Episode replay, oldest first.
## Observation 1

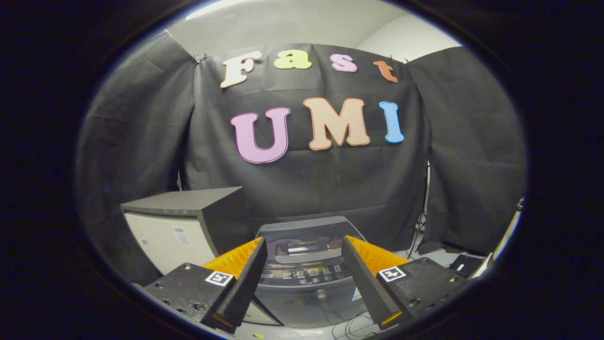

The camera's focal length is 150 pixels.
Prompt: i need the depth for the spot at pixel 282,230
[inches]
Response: 21.2

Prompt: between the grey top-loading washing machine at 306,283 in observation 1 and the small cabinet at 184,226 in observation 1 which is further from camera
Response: grey top-loading washing machine

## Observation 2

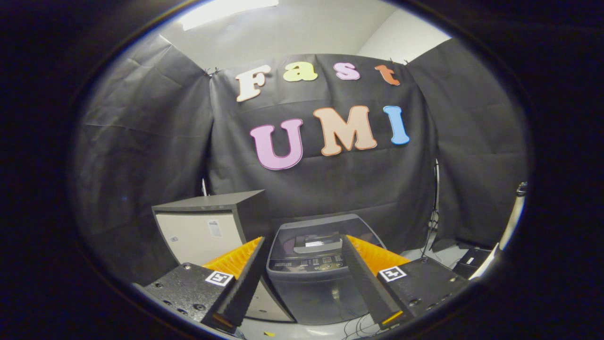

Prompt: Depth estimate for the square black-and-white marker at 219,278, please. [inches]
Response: 2.2

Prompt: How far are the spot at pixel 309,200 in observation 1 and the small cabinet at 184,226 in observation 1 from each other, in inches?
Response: 23.7

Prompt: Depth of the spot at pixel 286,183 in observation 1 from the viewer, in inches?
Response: 29.4

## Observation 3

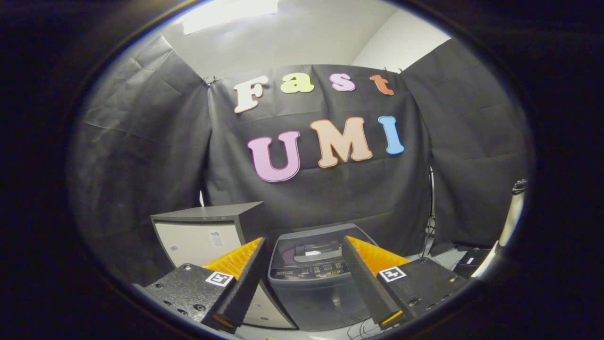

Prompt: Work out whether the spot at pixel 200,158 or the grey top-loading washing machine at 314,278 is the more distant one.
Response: spot at pixel 200,158

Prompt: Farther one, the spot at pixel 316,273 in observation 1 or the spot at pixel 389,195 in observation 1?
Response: spot at pixel 389,195 in observation 1

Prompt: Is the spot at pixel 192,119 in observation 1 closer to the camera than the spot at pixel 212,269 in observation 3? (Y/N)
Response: N.

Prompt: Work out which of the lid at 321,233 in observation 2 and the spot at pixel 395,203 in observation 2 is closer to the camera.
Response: lid at 321,233 in observation 2

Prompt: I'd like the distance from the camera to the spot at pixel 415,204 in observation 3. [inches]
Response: 33.7

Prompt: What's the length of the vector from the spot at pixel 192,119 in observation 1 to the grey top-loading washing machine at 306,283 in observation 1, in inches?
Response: 37.4

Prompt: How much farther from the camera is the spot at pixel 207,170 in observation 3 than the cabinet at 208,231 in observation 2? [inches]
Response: 17.6

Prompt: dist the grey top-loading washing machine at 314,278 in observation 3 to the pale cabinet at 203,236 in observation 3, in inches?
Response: 12.9

